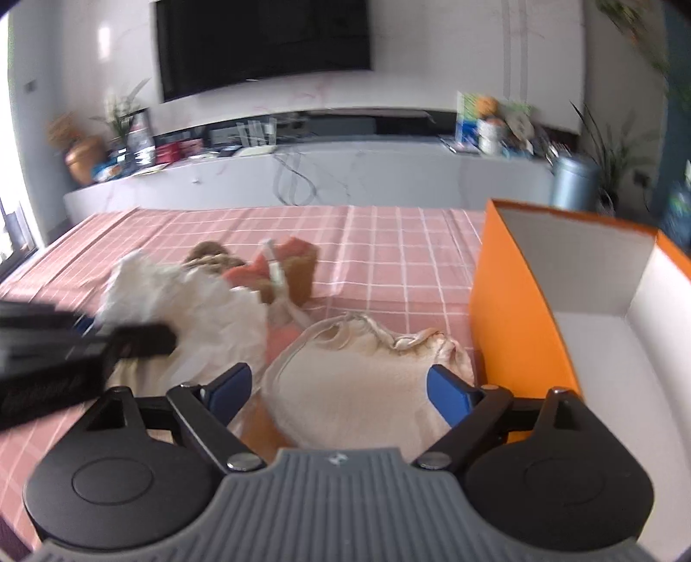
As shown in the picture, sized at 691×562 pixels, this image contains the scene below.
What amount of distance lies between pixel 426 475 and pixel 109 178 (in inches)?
90.04

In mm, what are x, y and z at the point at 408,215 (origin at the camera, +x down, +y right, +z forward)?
(-122, 107, 500)

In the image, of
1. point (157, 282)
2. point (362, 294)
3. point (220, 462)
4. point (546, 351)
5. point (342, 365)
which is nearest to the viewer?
point (220, 462)

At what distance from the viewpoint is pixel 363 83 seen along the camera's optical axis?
1.377 meters

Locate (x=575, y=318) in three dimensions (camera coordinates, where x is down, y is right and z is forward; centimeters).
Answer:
(2.9, 25.3, 28.1)

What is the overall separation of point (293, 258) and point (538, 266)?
0.746 ft

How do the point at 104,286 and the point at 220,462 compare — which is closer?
the point at 220,462

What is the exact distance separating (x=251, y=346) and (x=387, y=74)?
1.617 meters

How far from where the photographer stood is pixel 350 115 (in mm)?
1494

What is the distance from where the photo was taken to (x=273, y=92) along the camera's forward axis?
1.450 meters

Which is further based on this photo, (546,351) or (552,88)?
(552,88)

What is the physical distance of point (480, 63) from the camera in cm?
120.3

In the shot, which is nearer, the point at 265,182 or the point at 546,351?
the point at 546,351

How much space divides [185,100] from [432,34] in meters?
1.401

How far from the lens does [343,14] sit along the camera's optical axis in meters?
1.088

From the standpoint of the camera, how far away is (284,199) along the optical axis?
1.547 metres

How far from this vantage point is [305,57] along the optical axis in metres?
1.245

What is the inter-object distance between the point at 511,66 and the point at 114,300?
182.5cm

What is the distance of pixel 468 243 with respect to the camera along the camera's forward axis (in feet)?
1.376

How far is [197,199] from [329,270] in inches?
59.81

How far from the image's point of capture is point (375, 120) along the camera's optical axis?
1496 millimetres

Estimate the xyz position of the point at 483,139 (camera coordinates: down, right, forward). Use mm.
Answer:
(-742, 696, 1346)

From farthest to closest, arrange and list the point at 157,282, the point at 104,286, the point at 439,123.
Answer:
the point at 439,123, the point at 104,286, the point at 157,282
